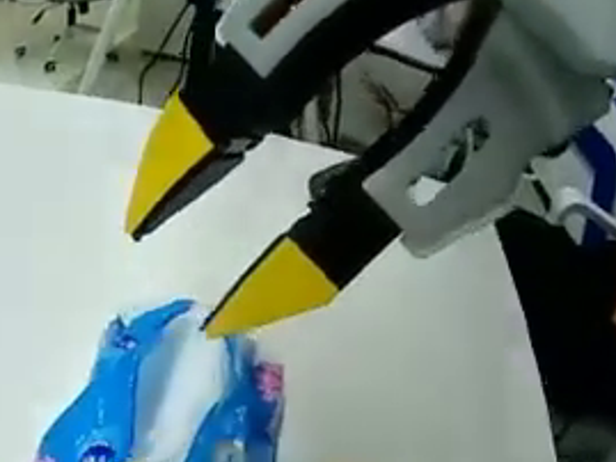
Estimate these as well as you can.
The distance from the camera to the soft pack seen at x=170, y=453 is 167 millimetres.
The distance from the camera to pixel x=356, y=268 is 130 millimetres.
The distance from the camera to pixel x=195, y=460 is 170 millimetres.
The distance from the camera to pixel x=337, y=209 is 126 millimetres.
